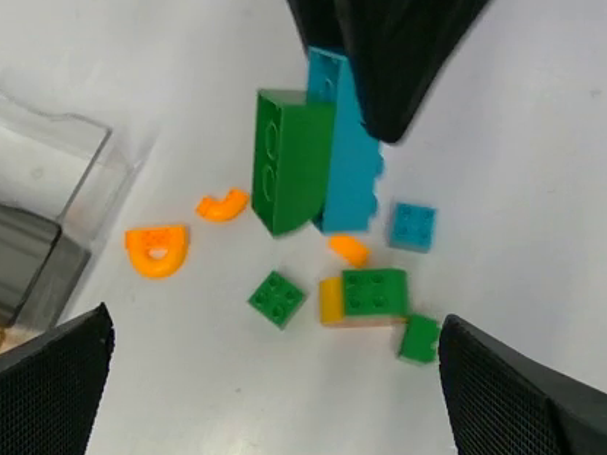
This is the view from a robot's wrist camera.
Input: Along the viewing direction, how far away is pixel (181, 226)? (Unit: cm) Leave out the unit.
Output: 45.6
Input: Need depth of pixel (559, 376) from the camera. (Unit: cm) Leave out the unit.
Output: 10.0
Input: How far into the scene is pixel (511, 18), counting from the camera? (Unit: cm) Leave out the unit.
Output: 51.2
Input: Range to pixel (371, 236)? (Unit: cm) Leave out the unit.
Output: 45.4
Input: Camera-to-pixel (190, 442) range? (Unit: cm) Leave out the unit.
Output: 41.0
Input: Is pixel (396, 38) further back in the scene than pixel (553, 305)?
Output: no
